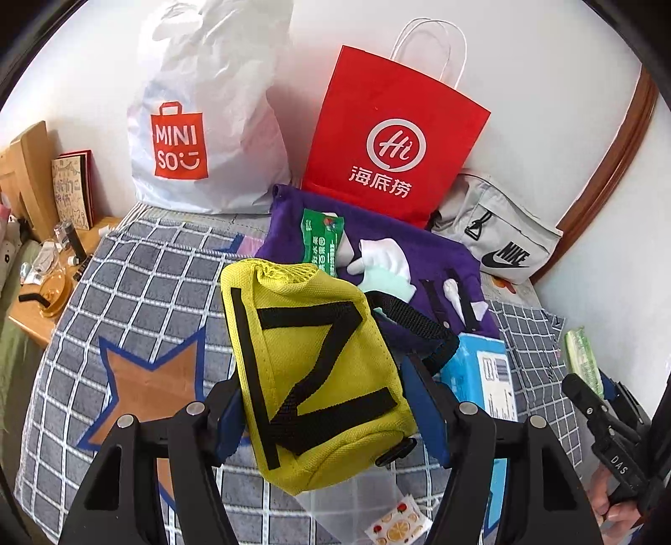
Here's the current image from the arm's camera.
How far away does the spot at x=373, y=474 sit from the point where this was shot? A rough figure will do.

Relative to the camera, the spot at x=373, y=474 sits at a depth of 0.21m.

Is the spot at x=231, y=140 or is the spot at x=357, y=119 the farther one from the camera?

Seen from the camera, of the spot at x=231, y=140 and the spot at x=357, y=119 the further one is the spot at x=357, y=119.

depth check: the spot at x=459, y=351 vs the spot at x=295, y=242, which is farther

Between the spot at x=459, y=351 and the spot at x=295, y=242, the more distant from the lens is the spot at x=295, y=242.

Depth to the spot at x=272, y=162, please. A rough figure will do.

Along the camera's viewing axis, the spot at x=272, y=162 is 0.31m out.

